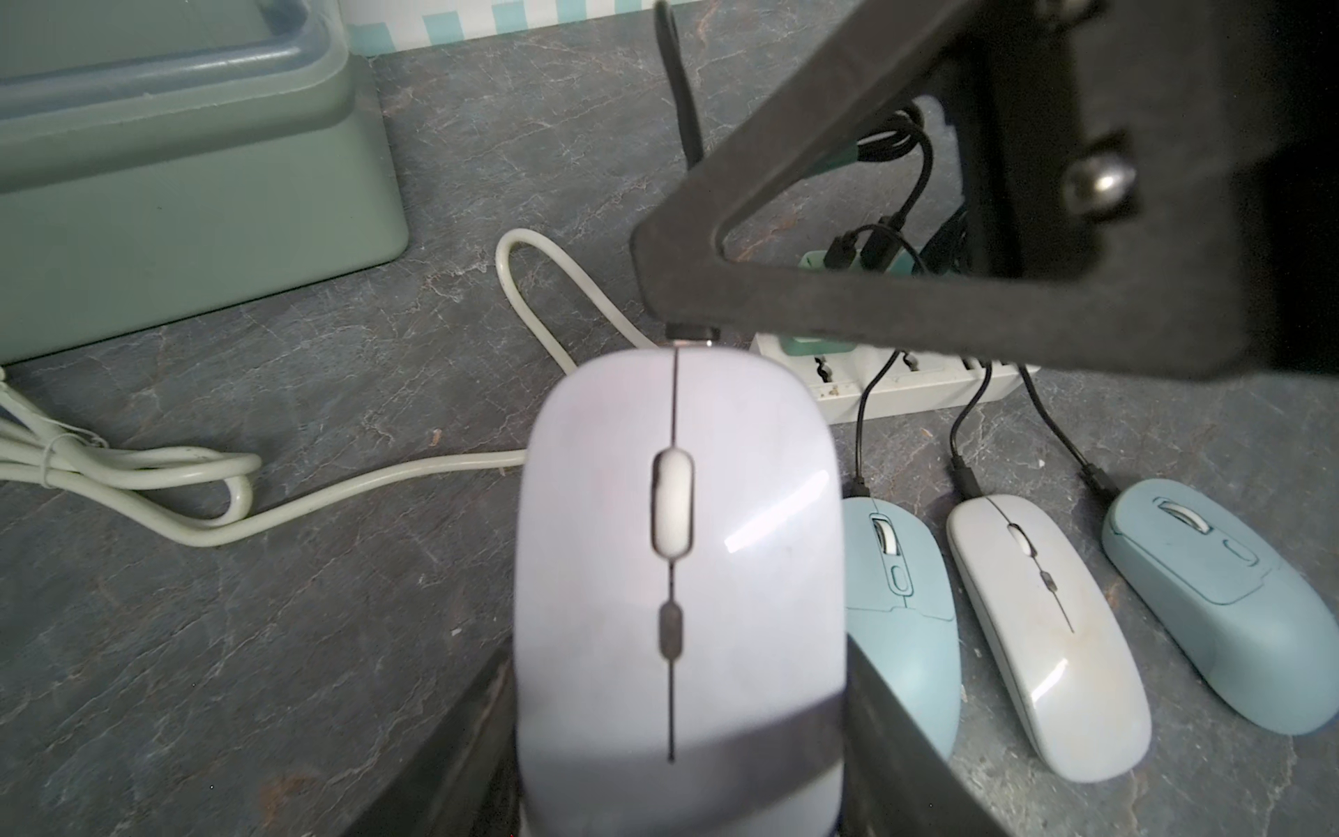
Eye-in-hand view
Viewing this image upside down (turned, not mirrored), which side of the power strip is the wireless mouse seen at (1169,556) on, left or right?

Left.

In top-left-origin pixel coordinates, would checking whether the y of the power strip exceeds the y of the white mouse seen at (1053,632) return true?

No.

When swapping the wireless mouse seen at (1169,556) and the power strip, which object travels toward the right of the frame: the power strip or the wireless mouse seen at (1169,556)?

The power strip.

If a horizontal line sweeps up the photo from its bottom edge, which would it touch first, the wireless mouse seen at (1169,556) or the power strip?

The wireless mouse.

